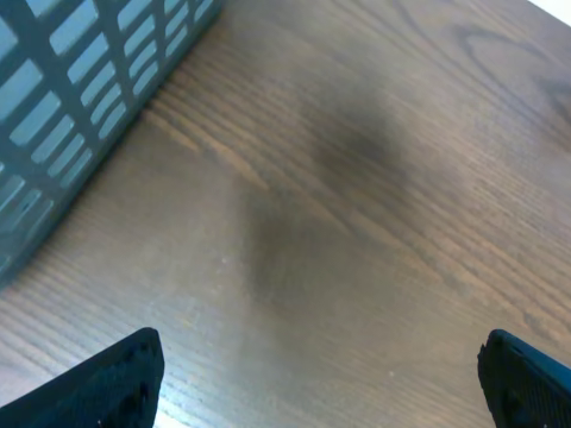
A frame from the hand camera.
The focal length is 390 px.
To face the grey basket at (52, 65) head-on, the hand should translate 108 millimeters to the left and 58 millimeters up.
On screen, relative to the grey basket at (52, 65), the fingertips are lower.
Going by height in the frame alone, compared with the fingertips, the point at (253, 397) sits lower.
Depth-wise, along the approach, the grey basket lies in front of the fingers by 95 millimeters.
